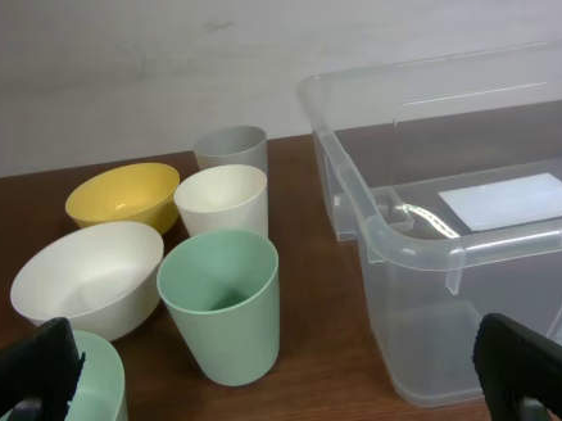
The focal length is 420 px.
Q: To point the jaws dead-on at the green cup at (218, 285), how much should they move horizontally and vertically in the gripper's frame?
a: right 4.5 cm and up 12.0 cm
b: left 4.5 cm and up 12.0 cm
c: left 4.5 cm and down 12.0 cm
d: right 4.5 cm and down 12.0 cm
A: c
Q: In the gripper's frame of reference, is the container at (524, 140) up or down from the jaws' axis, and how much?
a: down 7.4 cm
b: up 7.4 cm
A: a
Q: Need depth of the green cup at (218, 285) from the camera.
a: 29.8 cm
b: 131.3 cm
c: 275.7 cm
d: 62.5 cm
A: a
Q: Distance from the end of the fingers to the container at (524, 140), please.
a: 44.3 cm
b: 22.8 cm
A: a
